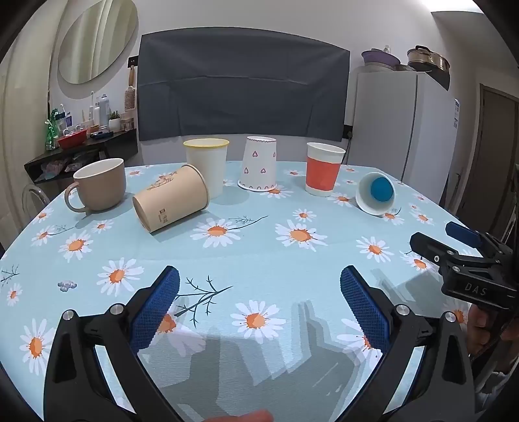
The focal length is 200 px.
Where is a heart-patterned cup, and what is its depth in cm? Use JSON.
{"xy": [258, 167], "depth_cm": 34.3}
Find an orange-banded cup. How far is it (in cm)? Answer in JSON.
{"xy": [322, 169], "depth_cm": 33.1}
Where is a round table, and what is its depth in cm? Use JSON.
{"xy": [259, 266], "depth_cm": 19.6}
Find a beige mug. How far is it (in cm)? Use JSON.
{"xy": [99, 185], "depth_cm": 22.9}
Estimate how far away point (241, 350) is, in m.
0.117
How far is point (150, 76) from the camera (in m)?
0.725
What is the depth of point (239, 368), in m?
0.104
